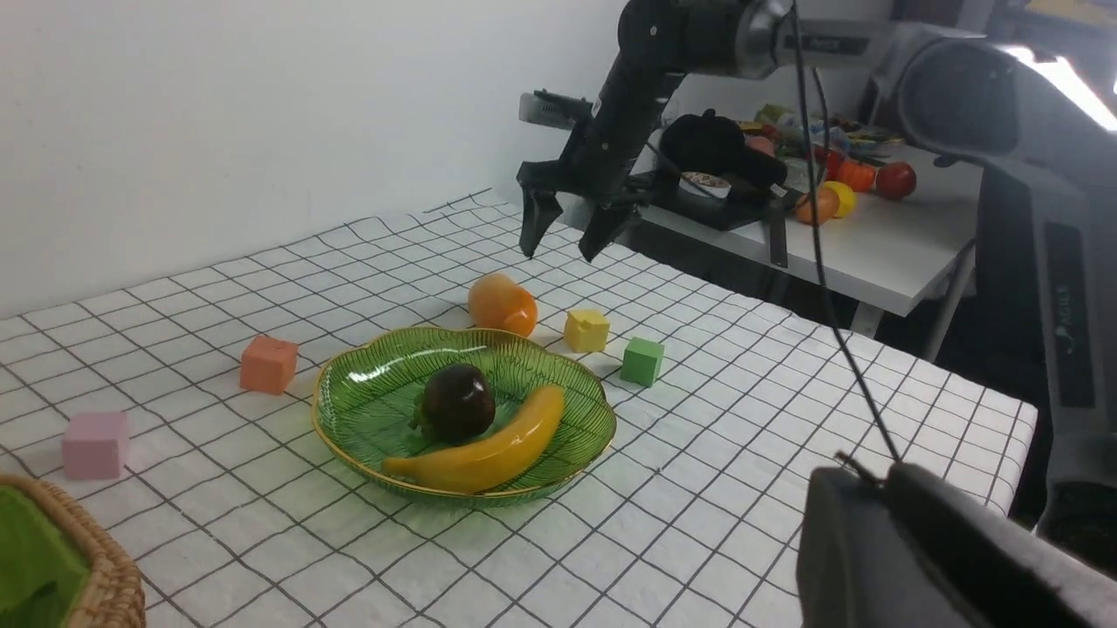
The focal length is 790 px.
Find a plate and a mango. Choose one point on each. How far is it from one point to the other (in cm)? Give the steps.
Plate: pixel (366, 392), depth: about 70.8 cm
Mango: pixel (503, 306), depth: about 81.8 cm
Gap across the image: about 13.9 cm
Depth gap = 81.8 - 70.8 = 11.0 cm
Straight-line distance = sqrt(gap across the image^2 + depth gap^2) = sqrt(13.9^2 + 11.0^2) = 17.7 cm
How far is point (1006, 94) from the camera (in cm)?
44.5
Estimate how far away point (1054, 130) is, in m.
0.436
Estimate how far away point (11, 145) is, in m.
0.709
